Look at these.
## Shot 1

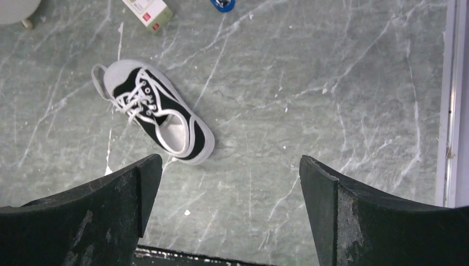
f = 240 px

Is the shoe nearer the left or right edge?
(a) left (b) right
(a)
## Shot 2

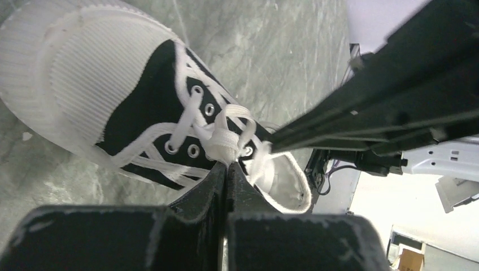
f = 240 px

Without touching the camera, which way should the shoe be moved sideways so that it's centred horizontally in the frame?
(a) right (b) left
(a)
